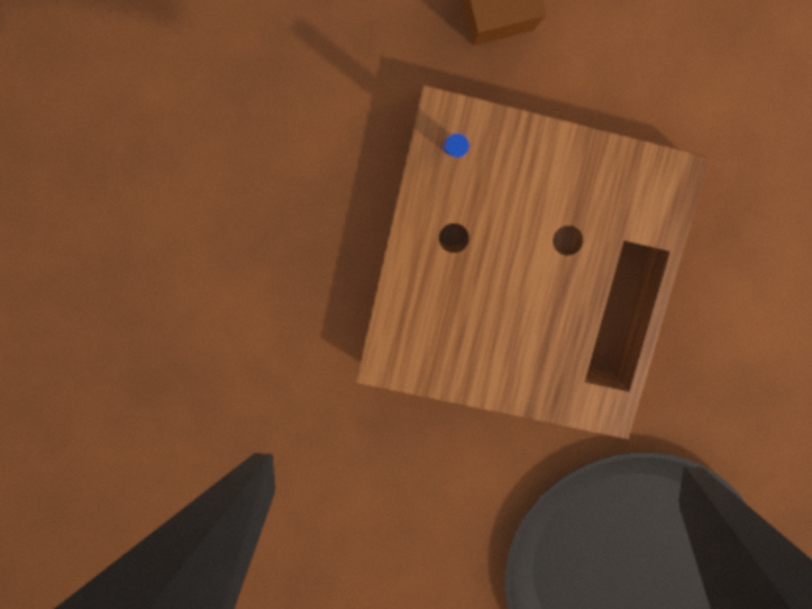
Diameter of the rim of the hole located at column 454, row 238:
13 mm
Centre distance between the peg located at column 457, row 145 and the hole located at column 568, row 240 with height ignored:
65 mm
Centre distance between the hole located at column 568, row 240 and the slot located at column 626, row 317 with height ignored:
45 mm
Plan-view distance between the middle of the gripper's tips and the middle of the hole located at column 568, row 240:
55 mm
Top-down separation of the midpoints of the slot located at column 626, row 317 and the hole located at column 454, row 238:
86 mm
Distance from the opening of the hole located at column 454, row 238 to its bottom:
21 mm
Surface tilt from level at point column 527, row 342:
0°
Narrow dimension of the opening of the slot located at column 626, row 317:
22 mm
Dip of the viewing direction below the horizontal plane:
76°
